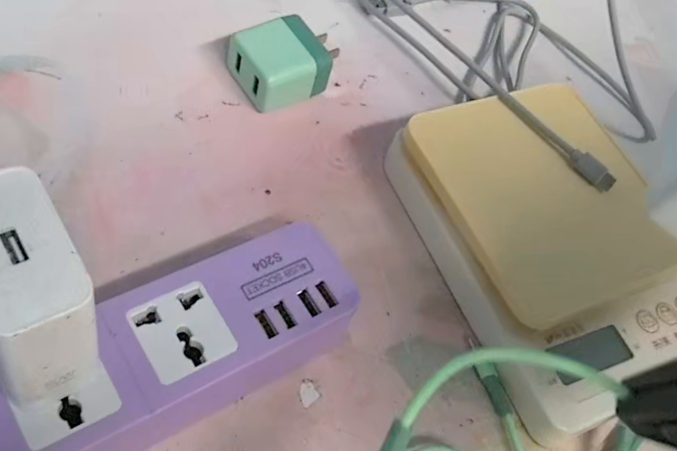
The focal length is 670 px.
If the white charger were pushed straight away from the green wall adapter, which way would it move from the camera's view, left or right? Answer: Left
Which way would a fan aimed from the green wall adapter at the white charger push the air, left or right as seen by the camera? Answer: Left
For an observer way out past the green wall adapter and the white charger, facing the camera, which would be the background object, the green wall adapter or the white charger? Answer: The white charger
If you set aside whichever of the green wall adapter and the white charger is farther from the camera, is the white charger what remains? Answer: Yes
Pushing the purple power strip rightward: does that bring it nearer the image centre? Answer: Yes
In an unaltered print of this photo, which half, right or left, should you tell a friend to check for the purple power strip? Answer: Left
